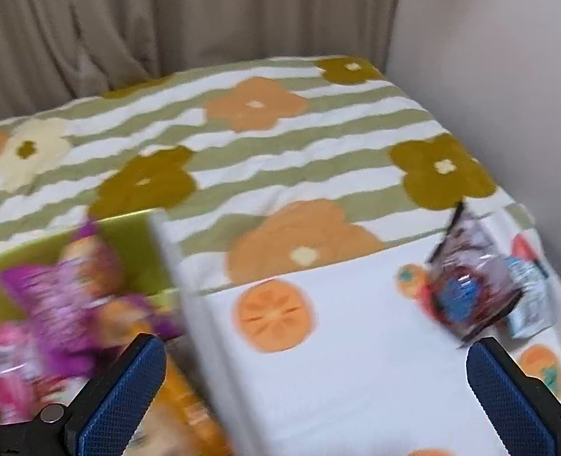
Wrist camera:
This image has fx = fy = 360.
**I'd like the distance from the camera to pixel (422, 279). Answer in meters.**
0.406 m

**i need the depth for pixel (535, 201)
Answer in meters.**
0.826 m

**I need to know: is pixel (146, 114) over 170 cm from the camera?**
no

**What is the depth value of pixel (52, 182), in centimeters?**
78.1 cm

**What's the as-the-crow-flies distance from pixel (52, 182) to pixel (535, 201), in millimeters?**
1313 mm

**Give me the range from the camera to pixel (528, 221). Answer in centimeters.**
68.7 cm

